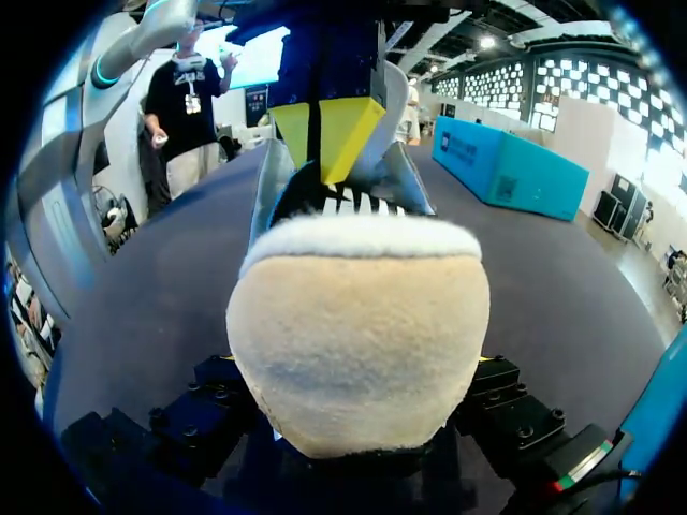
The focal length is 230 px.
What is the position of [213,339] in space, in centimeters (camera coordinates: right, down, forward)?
(-11.0, 5.7, 13.8)

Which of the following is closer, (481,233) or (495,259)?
(495,259)

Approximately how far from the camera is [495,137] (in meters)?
0.291

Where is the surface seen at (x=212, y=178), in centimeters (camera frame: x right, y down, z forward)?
(-36.9, -21.5, 45.4)

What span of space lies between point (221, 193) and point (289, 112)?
1.259 feet

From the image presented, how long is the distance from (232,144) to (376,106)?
3.960 metres

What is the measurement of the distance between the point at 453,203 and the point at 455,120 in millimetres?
269

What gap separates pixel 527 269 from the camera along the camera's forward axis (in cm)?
21.7

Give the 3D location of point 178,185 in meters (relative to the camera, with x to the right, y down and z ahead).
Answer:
(-0.971, -0.426, 0.879)

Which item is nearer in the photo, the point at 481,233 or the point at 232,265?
the point at 232,265

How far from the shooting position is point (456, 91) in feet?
15.377

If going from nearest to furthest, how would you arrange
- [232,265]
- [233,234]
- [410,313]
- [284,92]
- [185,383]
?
[410,313], [284,92], [185,383], [232,265], [233,234]

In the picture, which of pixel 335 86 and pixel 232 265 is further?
pixel 232 265

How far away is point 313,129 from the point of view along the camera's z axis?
0.248 feet

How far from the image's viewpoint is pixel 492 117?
169.97 inches

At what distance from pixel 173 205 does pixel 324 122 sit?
1.509 feet

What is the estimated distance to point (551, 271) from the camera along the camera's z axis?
0.214m

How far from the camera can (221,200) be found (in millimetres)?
338

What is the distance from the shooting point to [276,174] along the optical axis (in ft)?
0.304

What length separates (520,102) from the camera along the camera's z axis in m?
3.687

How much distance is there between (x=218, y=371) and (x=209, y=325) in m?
0.109

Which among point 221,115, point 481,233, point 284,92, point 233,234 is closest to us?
point 284,92

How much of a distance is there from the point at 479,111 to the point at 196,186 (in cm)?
665.4
